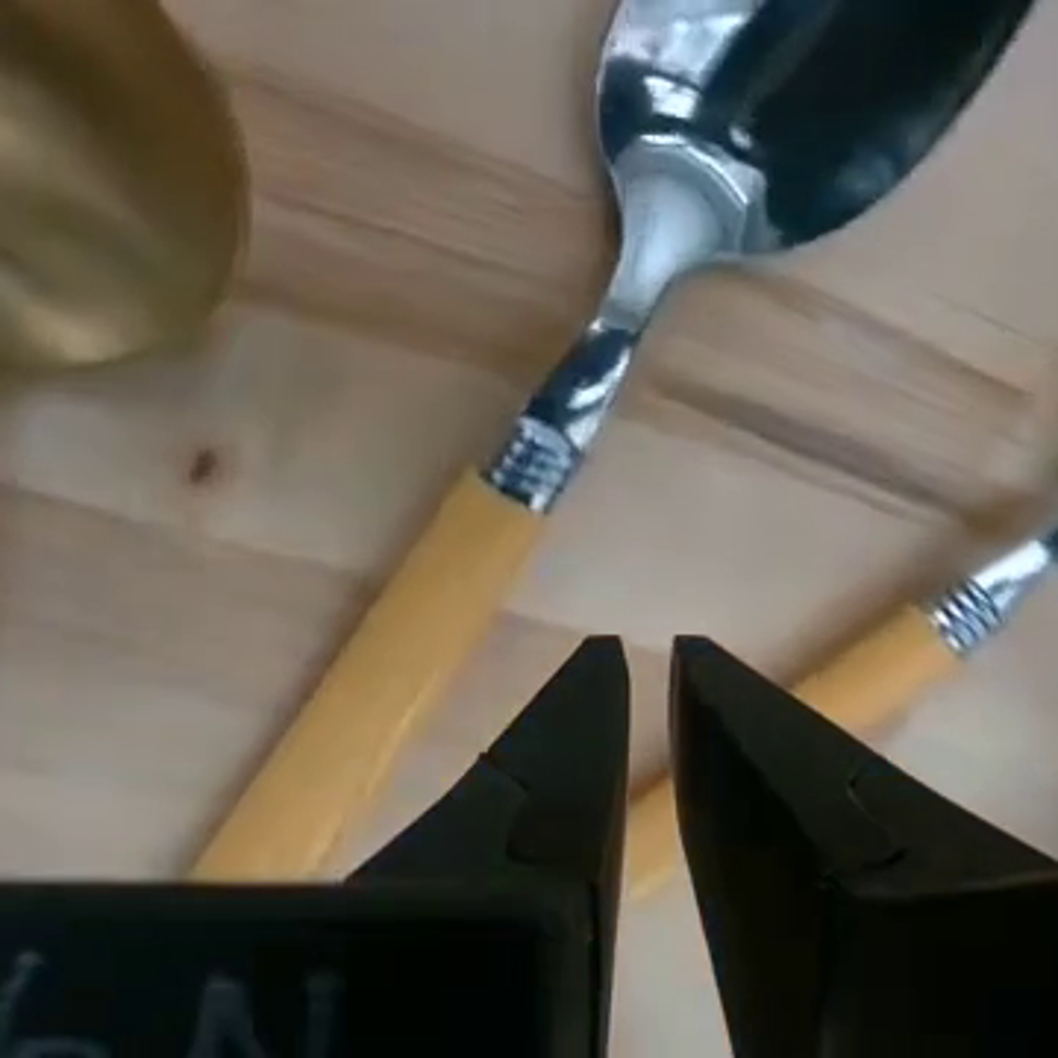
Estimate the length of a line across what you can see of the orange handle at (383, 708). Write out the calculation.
True span ≈ 1.5 cm
Edge pixels: (329, 671), (416, 731)
Apparent span = √((416 - 329)² + (731 - 671)²) = 106 px
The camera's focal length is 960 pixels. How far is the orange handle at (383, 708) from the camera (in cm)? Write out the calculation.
Distance = focal length × true span / apparent span = 960 × 1.5 / 106 = 13.6 cm
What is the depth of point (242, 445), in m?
0.122
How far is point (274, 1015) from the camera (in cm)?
3.4
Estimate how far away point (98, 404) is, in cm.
11.5
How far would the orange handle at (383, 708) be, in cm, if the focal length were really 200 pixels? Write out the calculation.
Distance = focal length × true span / apparent span = 200 × 1.5 / 106 = 2.8 cm
